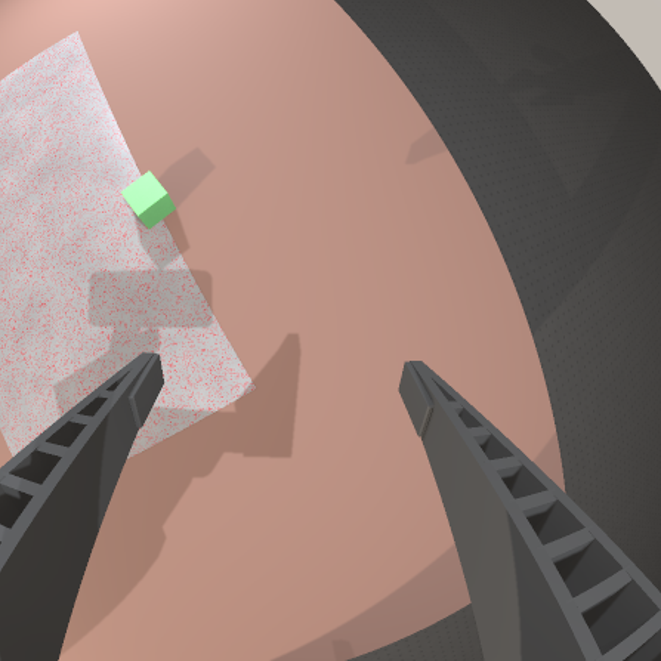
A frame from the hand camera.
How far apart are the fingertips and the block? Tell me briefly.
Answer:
Around 7.1 in to the block.
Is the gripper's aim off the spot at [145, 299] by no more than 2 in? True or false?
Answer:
false
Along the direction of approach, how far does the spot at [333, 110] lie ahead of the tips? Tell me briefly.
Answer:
Still 9.2 in.
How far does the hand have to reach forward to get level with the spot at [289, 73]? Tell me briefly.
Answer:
Something like 10.1 in.
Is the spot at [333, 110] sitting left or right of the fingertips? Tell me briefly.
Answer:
Right for the spot at [333, 110].
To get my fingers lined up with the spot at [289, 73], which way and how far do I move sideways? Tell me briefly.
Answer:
Close to 0.1 in right.
